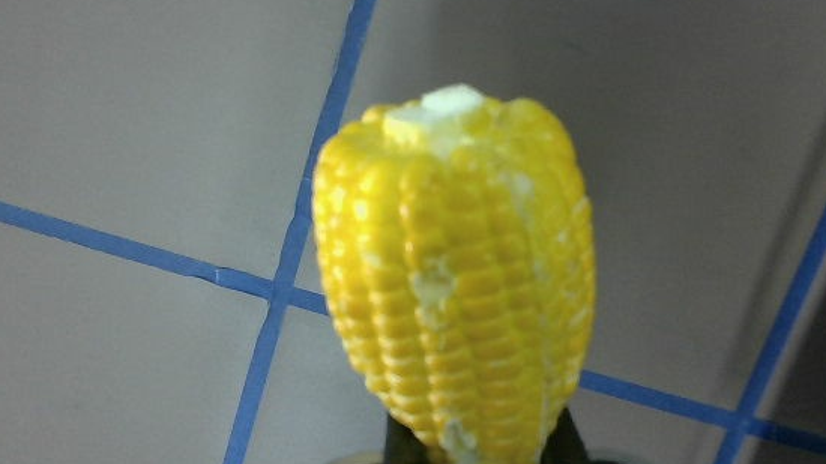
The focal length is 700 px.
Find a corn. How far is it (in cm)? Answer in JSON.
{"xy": [452, 210], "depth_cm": 11.1}
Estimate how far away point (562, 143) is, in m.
0.125
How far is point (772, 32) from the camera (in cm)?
31.3
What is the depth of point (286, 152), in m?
0.329
